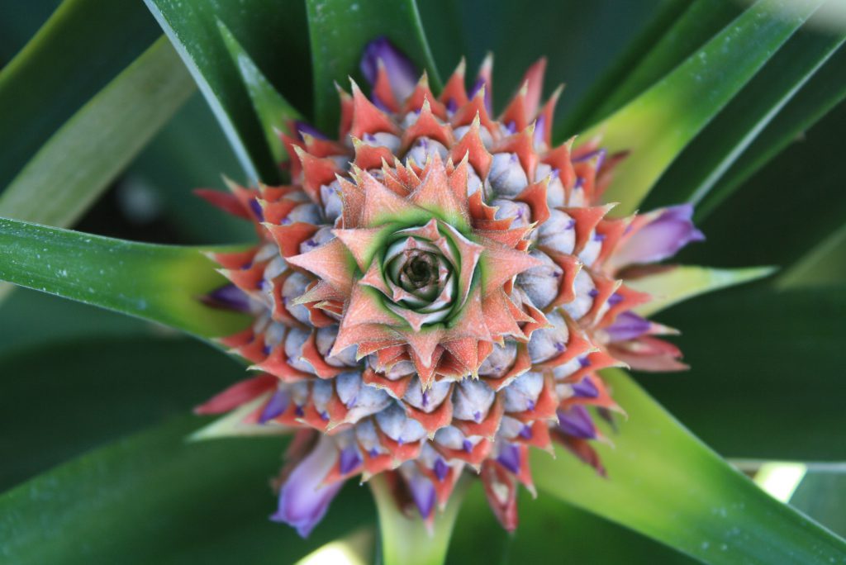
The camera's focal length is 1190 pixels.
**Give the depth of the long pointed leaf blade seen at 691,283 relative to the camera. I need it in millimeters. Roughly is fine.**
242

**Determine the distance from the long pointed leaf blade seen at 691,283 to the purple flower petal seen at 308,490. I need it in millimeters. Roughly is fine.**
87

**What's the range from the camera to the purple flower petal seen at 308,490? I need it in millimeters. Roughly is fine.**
236

